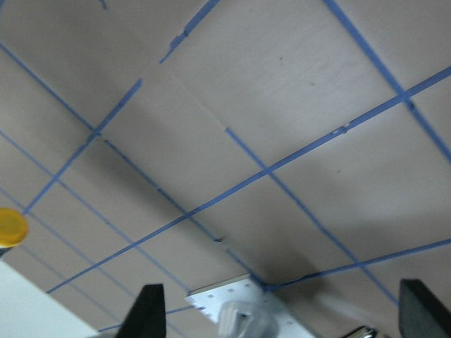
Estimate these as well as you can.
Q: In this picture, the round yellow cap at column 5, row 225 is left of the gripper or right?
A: Left
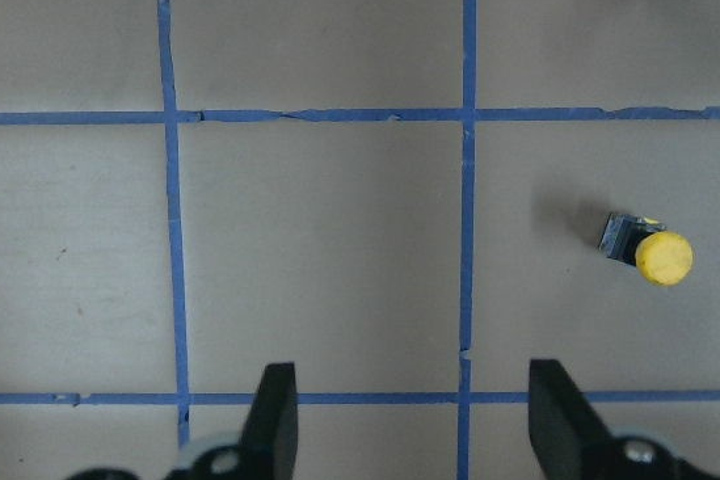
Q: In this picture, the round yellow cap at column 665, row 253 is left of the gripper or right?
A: Right
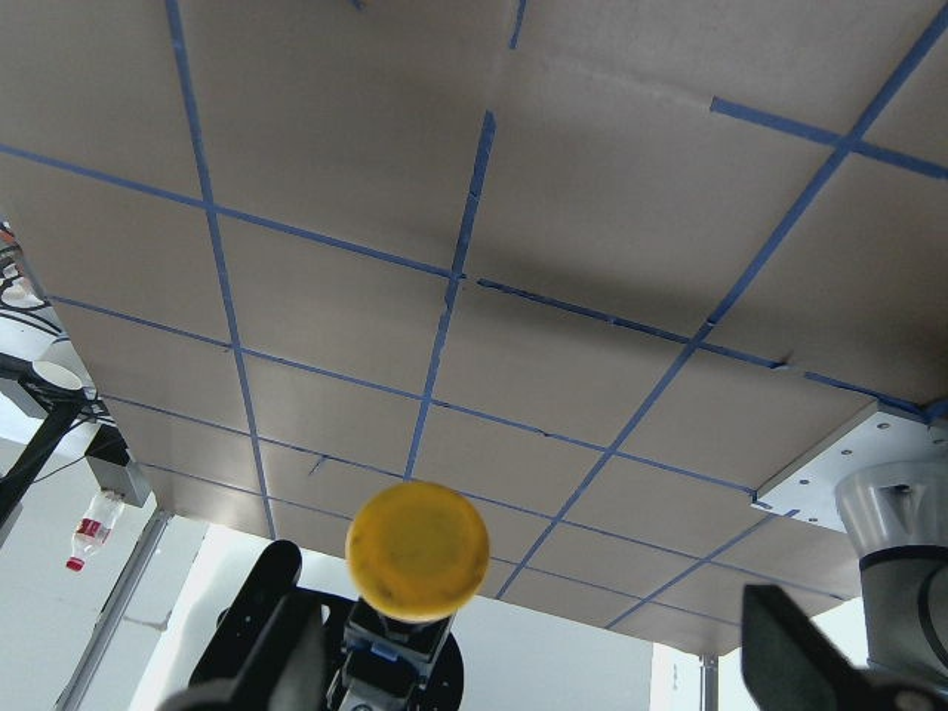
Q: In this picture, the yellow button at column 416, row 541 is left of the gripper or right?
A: Left
